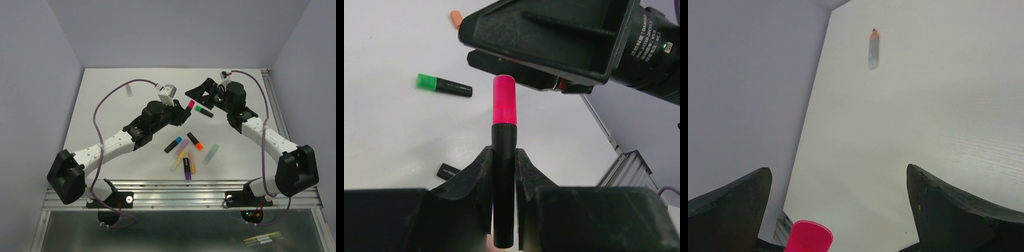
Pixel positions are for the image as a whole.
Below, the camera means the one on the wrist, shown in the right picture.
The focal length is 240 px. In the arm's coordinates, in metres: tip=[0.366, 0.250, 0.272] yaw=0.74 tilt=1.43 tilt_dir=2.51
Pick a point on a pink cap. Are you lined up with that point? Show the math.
Pink cap: at (809, 246)
Spot straight below the gripper: (1006, 206)
Offset right in the image: about -0.017 m
Offset up in the image: about -0.044 m
Image right, in the arm's axes = (cos(yaw), sin(yaw)) = (cos(0.74), sin(0.74)) = (0.738, 0.674)
Image up, in the arm's axes = (-sin(yaw), cos(yaw)) = (-0.674, 0.738)
Move = offset right * image right + offset up * image up = -0.017 * (0.738, 0.674) + (-0.044) * (-0.674, 0.738) = (0.017, -0.044) m
Target = tip + move = (0.366, 0.250) + (0.017, -0.044) = (0.383, 0.206) m
Length of the move = sqrt(0.017^2 + (-0.044)^2) = 0.047 m
Lined up (within 0.02 m)? 0.047 >= 0.02, so no
